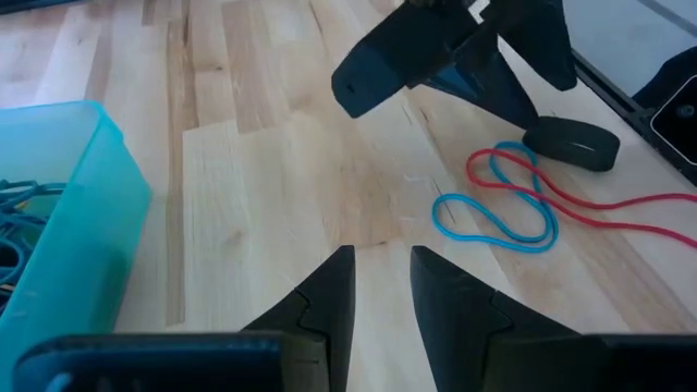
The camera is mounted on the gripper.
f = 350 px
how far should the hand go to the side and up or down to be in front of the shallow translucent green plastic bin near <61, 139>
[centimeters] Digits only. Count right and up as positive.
-19, 2
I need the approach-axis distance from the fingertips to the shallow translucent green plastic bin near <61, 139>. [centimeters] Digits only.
12
